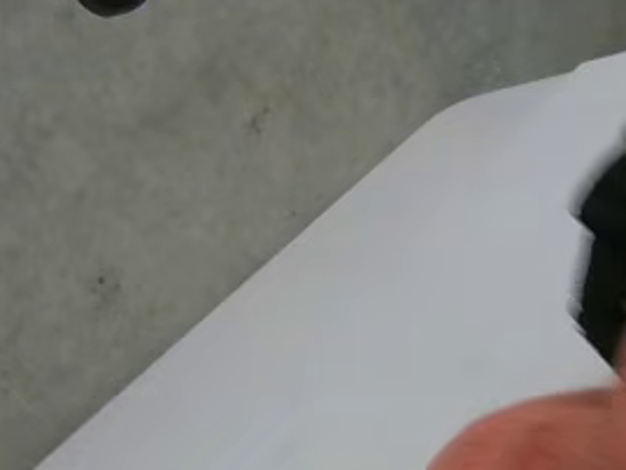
depth to the spot at pixel (559, 29): 116.1cm
distant one of the spot at pixel (147, 447), the spot at pixel (254, 301): The spot at pixel (254, 301)
the spot at pixel (406, 317) distance from the spot at pixel (147, 447): 18.7cm
